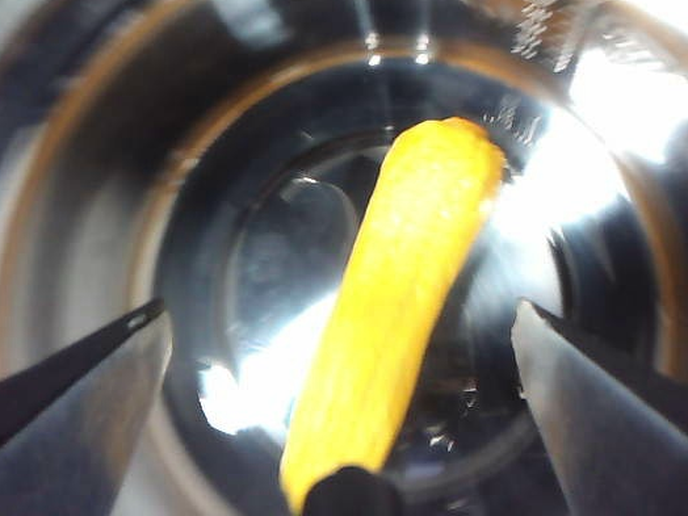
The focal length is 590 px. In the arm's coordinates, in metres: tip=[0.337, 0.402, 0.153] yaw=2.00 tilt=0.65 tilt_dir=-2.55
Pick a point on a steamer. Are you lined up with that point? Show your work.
Steamer: pixel (71, 215)
Where the gripper would land if it went straight down: (357, 324)
Error right in the image ≈ -0.087 m
Error up in the image ≈ 0.032 m
Image right, in the arm's axes = (cos(yaw), sin(yaw)) = (cos(2.00), sin(2.00)) = (-0.416, 0.909)
Image up, in the arm's axes = (-sin(yaw), cos(yaw)) = (-0.909, -0.416)
Move = error right · image right + error up · image up = -0.087 · (-0.416, 0.909) + 0.032 · (-0.909, -0.416) = (0.007, -0.092) m
Goal = tip + move = (0.337, 0.402) + (0.007, -0.092) = (0.344, 0.310) m
Length of the move = √(0.007² + (-0.092)²) = 0.092 m
Lined up (within 0.02 m)? 0.092 ≥ 0.02, so no
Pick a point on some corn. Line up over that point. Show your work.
Corn: pixel (397, 300)
Where the gripper would land if it went straight down: (357, 324)
Error right in the image ≈ 0.012 m
Error up in the image ≈ 0.007 m
Image right, in the arm's axes = (cos(yaw), sin(yaw)) = (cos(2.00), sin(2.00)) = (-0.416, 0.909)
Image up, in the arm's axes = (-sin(yaw), cos(yaw)) = (-0.909, -0.416)
Move = error right · image right + error up · image up = 0.012 · (-0.416, 0.909) + 0.007 · (-0.909, -0.416) = (-0.011, 0.008) m
Goal = tip + move = (0.337, 0.402) + (-0.011, 0.008) = (0.326, 0.410) m
Length of the move = √((-0.011)² + 0.008²) = 0.014 m
Lined up to begin with (within 0.02 m)? 0.014 < 0.02, so yes
